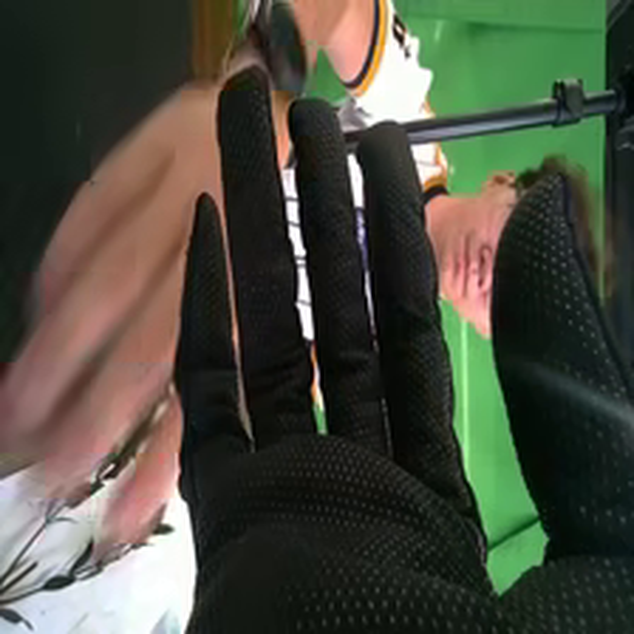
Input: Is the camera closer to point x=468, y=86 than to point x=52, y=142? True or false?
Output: False
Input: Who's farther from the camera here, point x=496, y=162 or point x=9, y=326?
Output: Point x=496, y=162
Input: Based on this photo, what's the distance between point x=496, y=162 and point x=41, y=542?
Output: 55.6 in
